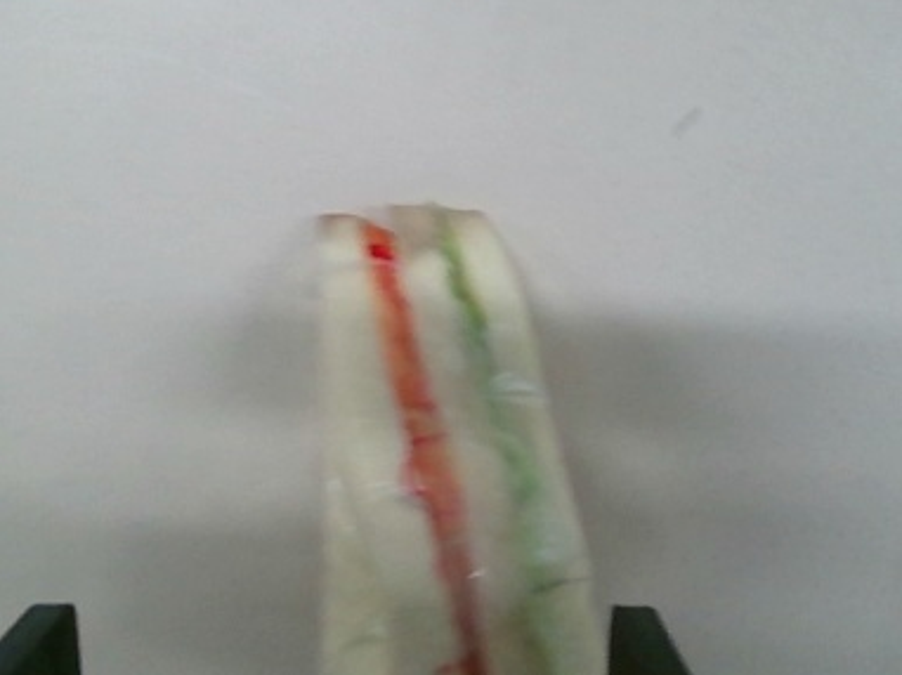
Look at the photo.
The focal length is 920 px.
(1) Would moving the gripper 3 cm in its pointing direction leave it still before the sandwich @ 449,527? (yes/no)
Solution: yes
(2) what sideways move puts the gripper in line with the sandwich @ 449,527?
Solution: right: 1.9 cm
